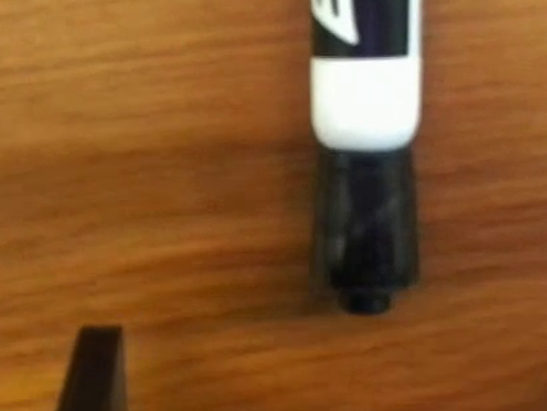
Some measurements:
<question>What's the 3D distance the point at (138,49) to the point at (158,47)? [mm]</question>
<answer>4</answer>
<question>What's the 3D distance the point at (450,289) to the point at (468,288)? [mm]</question>
<answer>3</answer>
<question>What's the 3D distance the point at (85,129) to the point at (102,271)? [mm]</question>
<answer>27</answer>
<question>What depth does the camera see the point at (85,129) at? [mm]</question>
<answer>176</answer>
<question>Does the point at (138,49) fall at a range of less than 420 mm from the camera? Answer yes or no.</question>
<answer>Yes.</answer>
<question>What depth does the camera see the point at (162,284) at? [mm]</question>
<answer>183</answer>
<question>Report the depth value at the point at (468,288). [mm]</question>
<answer>181</answer>
